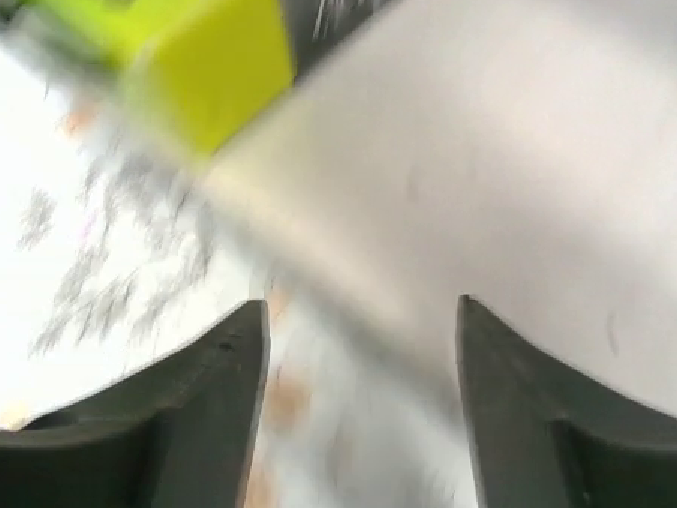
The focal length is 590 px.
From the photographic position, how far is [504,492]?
103mm

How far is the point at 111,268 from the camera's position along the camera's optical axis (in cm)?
25.9

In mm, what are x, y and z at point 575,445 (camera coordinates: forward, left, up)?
(66, -27, -22)

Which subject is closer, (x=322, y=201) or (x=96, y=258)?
(x=322, y=201)

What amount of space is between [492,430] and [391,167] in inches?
4.09

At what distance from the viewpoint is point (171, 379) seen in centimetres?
9.5

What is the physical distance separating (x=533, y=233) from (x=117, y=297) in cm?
17.2

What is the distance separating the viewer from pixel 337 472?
0.723ft

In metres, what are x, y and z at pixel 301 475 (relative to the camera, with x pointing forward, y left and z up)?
(0.221, 0.013, -0.082)

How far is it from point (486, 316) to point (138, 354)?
16.3cm

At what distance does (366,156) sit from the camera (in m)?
0.196

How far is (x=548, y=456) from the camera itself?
0.252 feet

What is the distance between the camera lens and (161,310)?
0.819 feet

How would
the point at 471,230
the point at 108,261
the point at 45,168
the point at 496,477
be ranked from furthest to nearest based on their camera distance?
the point at 45,168, the point at 108,261, the point at 471,230, the point at 496,477

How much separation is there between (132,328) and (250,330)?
0.134 meters

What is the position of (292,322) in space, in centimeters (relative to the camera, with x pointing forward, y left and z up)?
(24.3, 1.8, -2.8)

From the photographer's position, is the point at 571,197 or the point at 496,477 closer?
the point at 496,477

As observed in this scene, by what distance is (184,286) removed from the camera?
9.96 inches

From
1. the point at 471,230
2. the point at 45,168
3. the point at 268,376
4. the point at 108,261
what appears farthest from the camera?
the point at 45,168

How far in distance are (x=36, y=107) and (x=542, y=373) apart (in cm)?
28.6

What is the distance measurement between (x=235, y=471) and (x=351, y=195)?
0.322 feet

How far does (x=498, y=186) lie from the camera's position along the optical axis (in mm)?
188

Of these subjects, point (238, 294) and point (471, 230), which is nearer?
point (471, 230)
